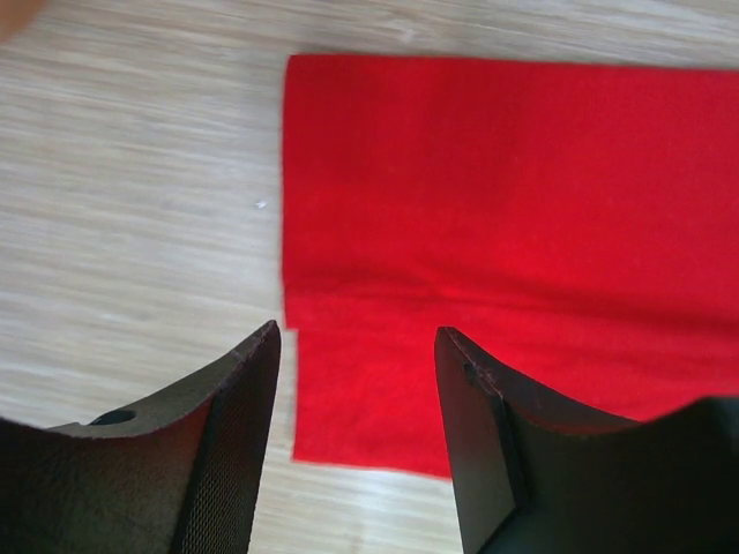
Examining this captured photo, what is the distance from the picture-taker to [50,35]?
0.623 ft

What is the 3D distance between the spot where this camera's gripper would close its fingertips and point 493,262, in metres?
0.09

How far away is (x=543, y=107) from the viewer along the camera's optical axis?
0.18 m

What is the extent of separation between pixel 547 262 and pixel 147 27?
20.1 centimetres

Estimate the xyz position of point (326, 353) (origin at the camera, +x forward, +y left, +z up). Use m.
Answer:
(0.244, 0.024, -0.040)

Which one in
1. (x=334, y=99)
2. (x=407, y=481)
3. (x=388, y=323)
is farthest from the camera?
(x=407, y=481)

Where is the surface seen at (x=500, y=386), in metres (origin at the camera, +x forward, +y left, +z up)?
(0.093, -0.027, -0.022)

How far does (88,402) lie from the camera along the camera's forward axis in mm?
285

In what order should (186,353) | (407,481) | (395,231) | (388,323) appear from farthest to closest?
(407,481), (186,353), (388,323), (395,231)

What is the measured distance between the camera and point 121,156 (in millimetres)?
210

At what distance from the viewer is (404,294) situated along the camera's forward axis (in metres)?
0.22

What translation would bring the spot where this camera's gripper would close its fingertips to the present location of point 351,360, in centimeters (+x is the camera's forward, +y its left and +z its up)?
(9.5, 0.7, -2.5)

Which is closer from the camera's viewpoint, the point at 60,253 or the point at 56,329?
the point at 60,253

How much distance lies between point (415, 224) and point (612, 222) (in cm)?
8.7

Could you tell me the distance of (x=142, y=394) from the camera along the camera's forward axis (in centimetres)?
27.7

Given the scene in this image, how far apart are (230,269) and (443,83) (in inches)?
5.30

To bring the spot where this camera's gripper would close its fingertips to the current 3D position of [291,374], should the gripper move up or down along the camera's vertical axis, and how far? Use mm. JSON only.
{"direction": "down", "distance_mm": 36}

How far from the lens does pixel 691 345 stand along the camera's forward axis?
220mm

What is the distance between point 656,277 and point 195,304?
229 mm

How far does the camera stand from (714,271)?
0.20 m

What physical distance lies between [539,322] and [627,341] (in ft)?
0.15

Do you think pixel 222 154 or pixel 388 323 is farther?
pixel 388 323

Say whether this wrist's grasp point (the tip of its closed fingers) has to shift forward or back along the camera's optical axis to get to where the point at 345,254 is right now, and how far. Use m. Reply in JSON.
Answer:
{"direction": "forward", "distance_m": 0.069}

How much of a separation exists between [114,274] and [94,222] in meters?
0.03

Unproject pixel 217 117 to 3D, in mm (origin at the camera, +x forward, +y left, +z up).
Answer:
(198, 67, 71)

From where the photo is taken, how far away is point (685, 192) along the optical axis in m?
0.19

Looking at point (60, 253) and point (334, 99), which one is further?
point (60, 253)
